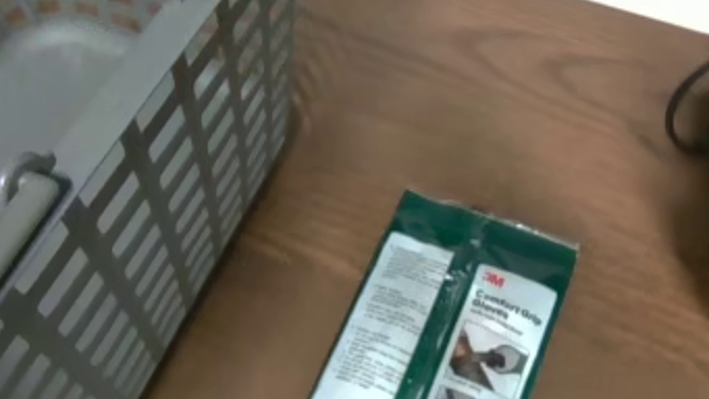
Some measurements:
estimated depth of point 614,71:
0.594 meters
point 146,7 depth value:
0.524 meters
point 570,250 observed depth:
0.498 meters
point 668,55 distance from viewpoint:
0.604 meters
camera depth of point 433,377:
0.442 meters
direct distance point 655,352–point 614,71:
0.264 meters
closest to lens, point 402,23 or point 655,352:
point 655,352
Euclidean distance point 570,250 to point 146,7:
0.365 meters
